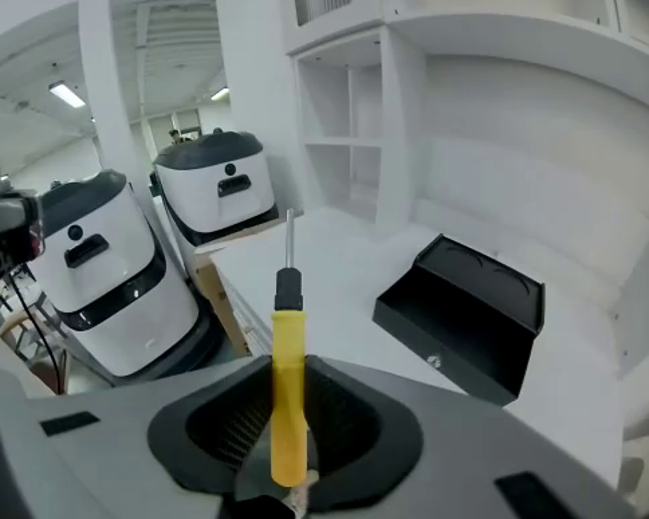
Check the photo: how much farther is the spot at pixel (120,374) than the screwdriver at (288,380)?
That's about 47.8 centimetres.
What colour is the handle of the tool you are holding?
The handle is mainly yellow, with a black part near the shaft.
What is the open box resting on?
A white desk surface
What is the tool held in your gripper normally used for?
It is normally used for turning screws to tighten or loosen them.
